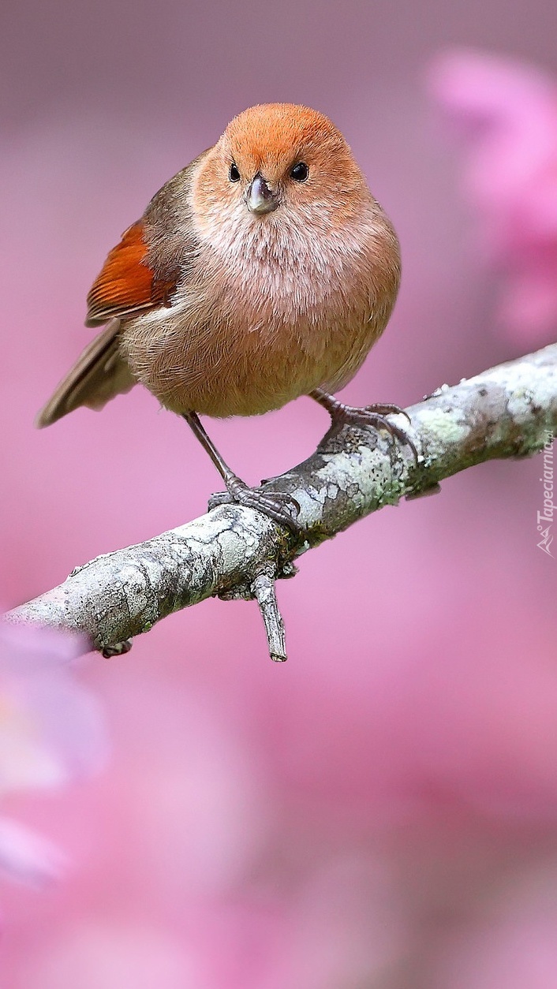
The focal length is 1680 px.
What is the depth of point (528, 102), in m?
0.315
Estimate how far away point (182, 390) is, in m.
0.329
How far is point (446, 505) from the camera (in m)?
0.378
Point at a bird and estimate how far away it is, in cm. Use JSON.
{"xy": [244, 287], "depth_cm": 31.2}
